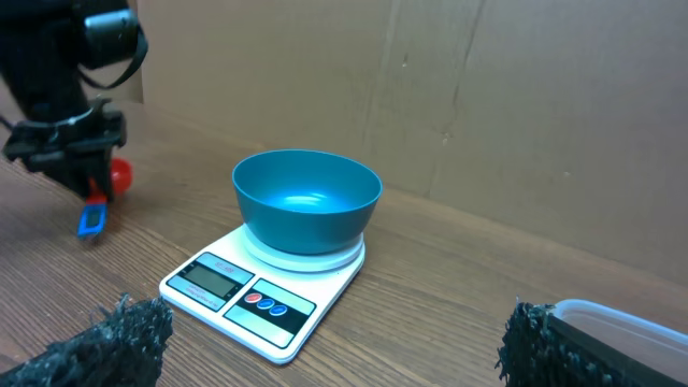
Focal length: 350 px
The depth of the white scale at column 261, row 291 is 34 centimeters.
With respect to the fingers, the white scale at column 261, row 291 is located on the left.
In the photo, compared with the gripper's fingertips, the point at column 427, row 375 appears lower.
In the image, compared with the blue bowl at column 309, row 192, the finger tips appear lower.
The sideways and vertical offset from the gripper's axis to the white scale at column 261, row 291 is 8 centimeters left and 16 centimeters down.
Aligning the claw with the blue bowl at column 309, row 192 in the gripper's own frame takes 5 centimeters left and 13 centimeters down.
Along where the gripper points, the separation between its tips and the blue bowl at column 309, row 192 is 36 centimeters.
